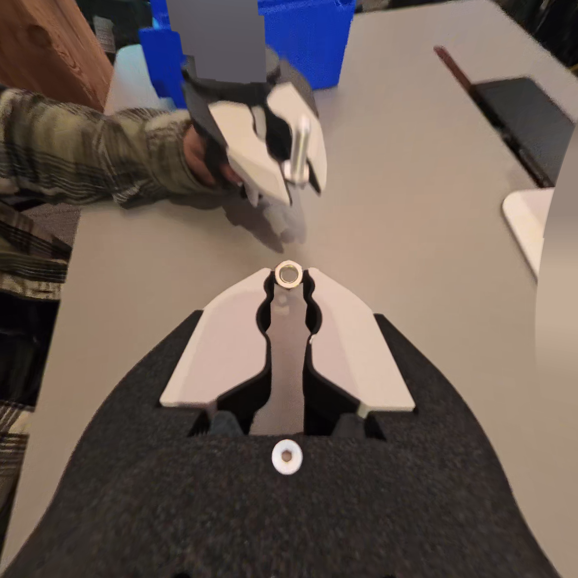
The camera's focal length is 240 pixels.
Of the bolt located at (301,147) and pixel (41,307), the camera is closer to the bolt located at (301,147).
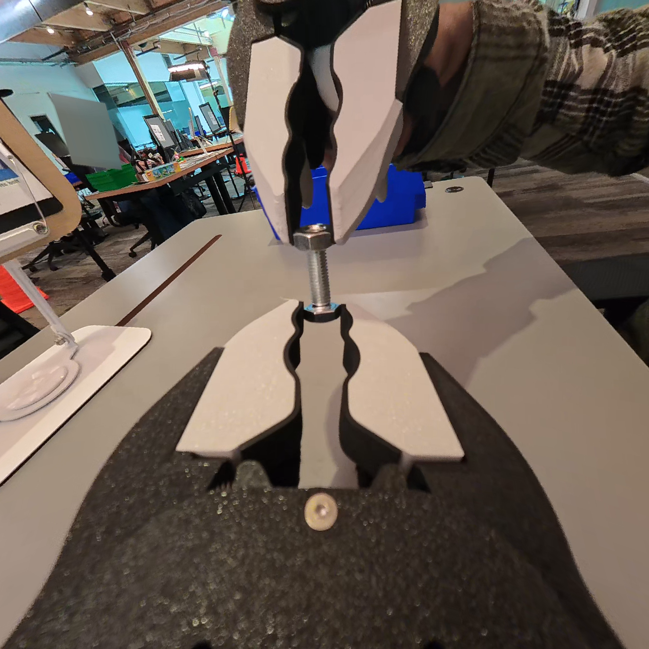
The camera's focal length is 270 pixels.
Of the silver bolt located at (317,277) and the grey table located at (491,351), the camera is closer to the silver bolt.
